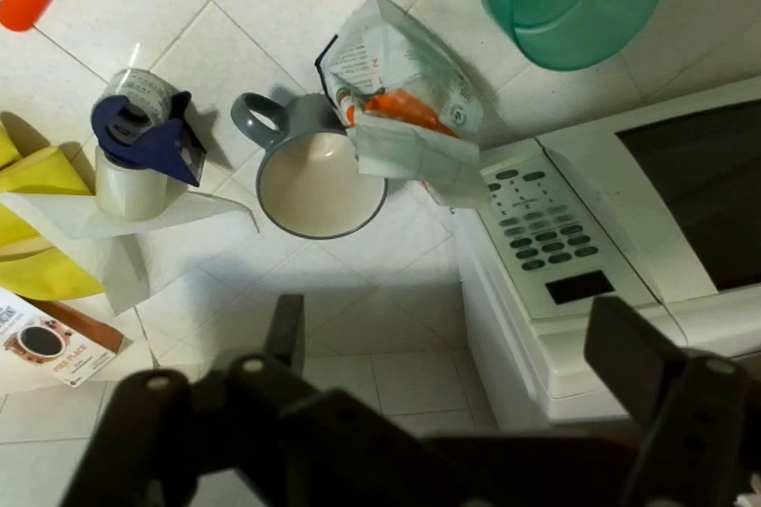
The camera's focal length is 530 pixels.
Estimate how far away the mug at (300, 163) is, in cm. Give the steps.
Physical size ≈ 13.2 cm
Endpoints: (249, 93), (351, 232)
Size in the image = √((351 − 249)² + (232 − 93)²) = 172 px
Distance from the camera = focal length × physical size ÷ size in the image = 530 × 13.2 ÷ 172 = 40.7 cm
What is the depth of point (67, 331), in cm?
56.9
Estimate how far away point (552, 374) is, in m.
0.311
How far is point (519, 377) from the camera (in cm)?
39.8
